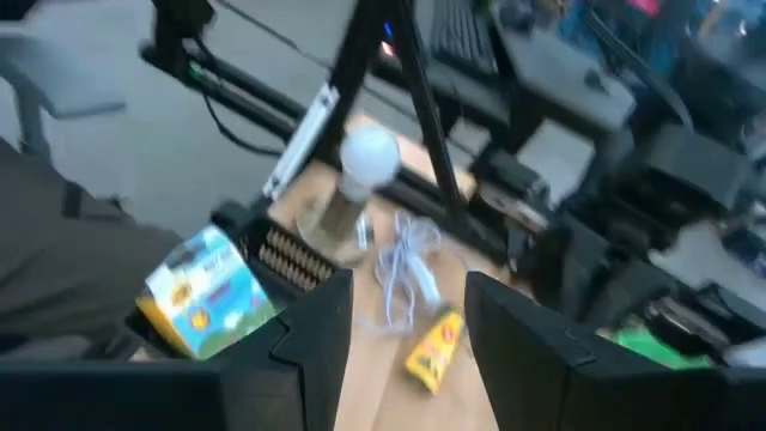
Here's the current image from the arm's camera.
Operator: Suppose the picture is mirrored left-to-right. Is the packet located at (210, 293) then to the left or right of the yellow block located at (433, 345)?
Robot: right
Operator: If this photo were mirrored left-to-right, would the yellow block located at (433, 345) then appear to the left of the packet located at (210, 293)?
Robot: yes
